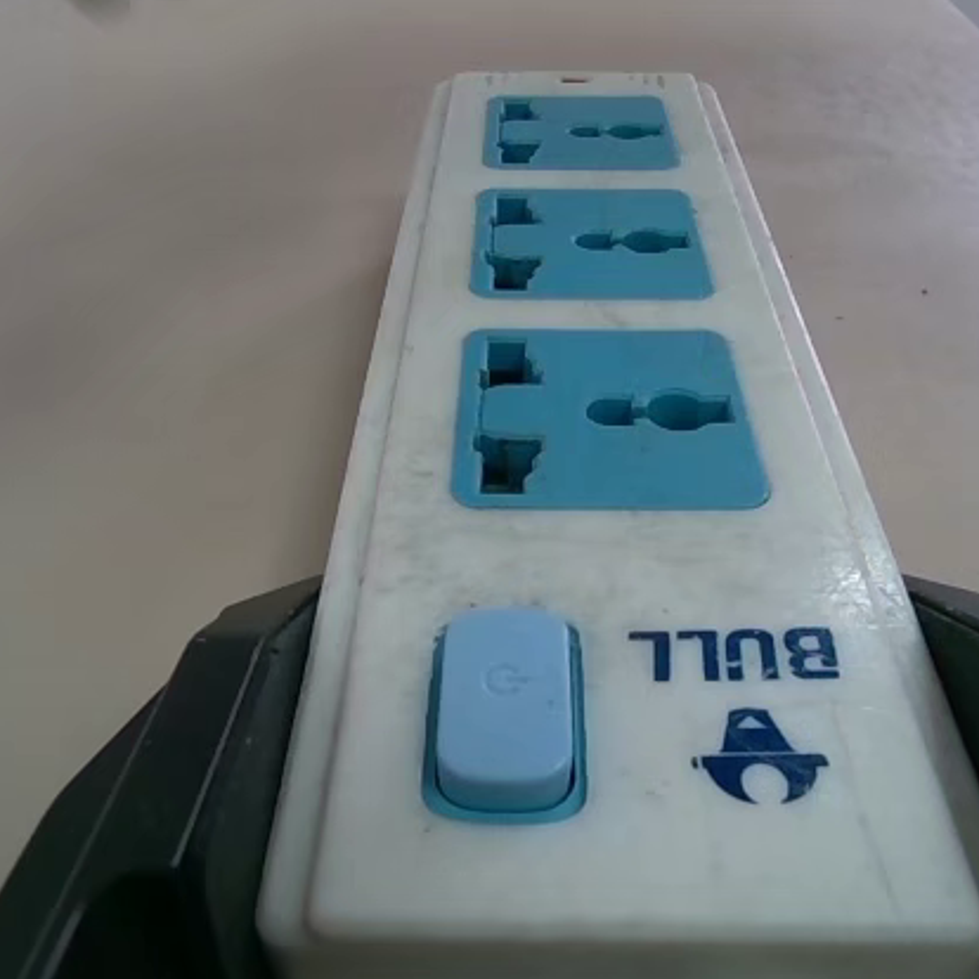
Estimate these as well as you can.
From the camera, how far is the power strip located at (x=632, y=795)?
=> 3 inches
